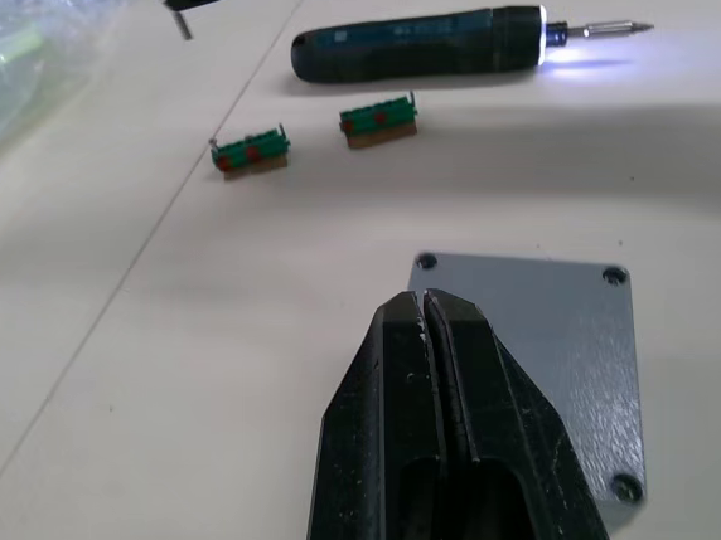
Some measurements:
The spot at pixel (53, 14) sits thirty-nine centimetres from the camera.
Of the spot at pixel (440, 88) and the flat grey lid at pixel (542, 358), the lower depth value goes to the flat grey lid at pixel (542, 358).
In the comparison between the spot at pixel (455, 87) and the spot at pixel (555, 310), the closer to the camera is the spot at pixel (555, 310).
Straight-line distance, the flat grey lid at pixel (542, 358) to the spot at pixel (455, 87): twenty-three centimetres.
